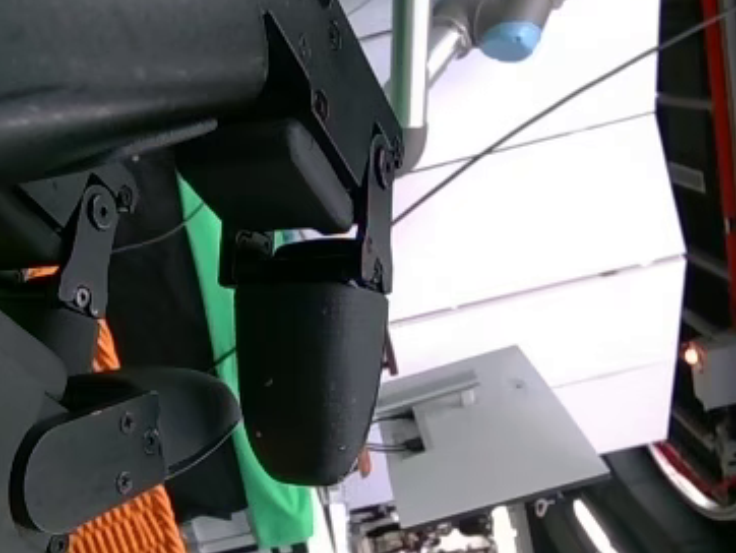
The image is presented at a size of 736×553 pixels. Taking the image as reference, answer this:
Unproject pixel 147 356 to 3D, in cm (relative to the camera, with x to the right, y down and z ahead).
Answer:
(-26.7, 9.7, 93.3)

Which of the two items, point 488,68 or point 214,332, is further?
point 488,68

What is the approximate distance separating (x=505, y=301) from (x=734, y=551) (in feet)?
12.040

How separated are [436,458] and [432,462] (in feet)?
0.042

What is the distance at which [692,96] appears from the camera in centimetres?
410.1

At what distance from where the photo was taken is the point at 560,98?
202.0 centimetres

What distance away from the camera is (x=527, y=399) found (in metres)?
1.544

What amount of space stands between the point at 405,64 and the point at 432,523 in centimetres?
80.4

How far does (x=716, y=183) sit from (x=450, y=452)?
10.683 ft

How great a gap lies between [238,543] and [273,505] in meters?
0.091

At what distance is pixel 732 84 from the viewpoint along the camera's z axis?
3.713 metres

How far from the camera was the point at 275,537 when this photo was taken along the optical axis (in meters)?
0.994

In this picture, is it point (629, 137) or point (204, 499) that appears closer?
point (204, 499)

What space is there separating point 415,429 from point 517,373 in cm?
24.8

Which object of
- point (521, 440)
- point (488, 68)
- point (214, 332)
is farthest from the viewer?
point (488, 68)

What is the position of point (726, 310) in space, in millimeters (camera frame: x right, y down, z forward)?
(1864, 181, 4321)

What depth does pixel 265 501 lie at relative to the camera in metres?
0.973

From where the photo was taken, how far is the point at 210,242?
91.1 cm

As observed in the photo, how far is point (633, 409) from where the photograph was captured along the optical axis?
7.847 feet

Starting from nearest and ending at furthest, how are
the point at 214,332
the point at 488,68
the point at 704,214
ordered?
the point at 214,332
the point at 488,68
the point at 704,214

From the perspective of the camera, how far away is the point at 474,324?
2112 millimetres

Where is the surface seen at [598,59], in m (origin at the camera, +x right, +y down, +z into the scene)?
(0.551, -0.520, 1.992)
